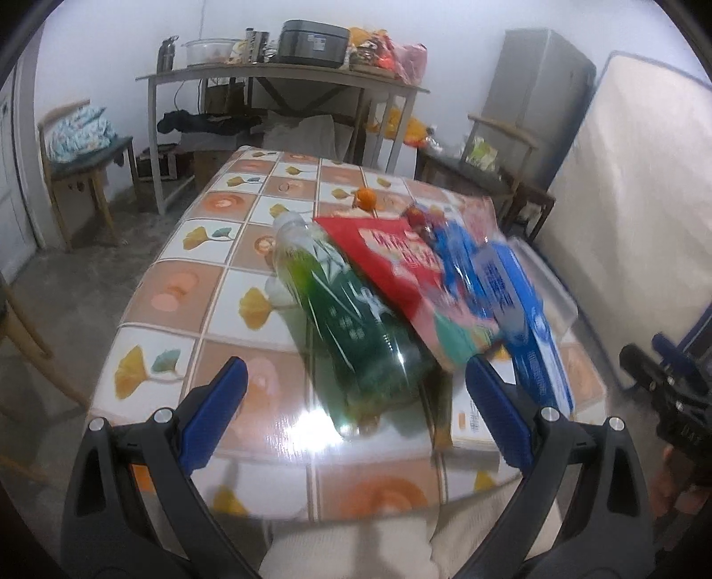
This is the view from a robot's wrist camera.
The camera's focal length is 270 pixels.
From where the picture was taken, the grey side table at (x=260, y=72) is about 73.2 cm away.
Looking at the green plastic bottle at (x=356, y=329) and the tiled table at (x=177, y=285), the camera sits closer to the green plastic bottle.
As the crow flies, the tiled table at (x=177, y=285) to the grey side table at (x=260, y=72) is 93.2 cm.
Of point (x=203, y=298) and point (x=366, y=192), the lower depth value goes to point (x=203, y=298).
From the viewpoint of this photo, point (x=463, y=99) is 181.3 cm away.
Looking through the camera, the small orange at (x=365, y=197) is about 44.3 cm away.
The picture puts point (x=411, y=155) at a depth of 170.7 cm.
